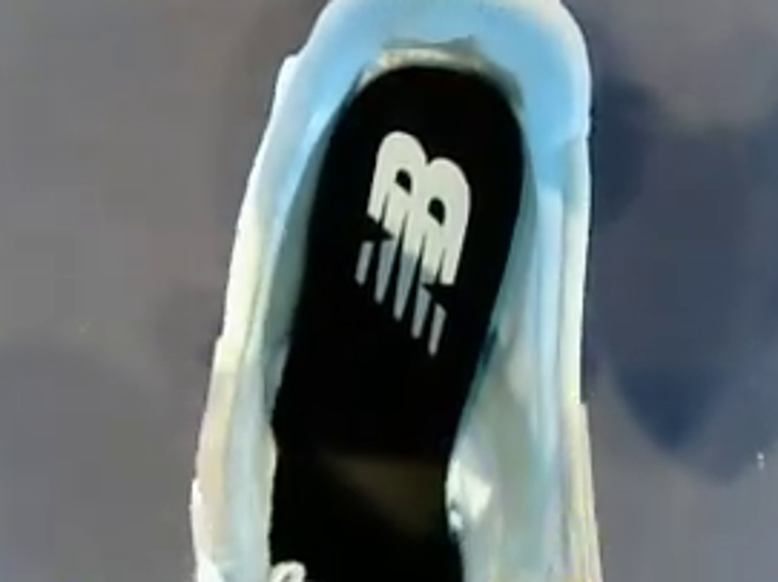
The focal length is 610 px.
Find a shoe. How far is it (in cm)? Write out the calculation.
Location: (228, 411)
Edge pixels: (203, 426), (589, 461)
Size in the image = √((589 − 203)² + (461 − 426)²) = 388 px
Actual size ≈ 8.4 cm
Depth = focal length × actual size / size in the image = 610 × 8.4 / 388 = 13.2 cm
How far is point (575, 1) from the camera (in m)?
0.170
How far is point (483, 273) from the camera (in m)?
0.158
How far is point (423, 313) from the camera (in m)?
0.167
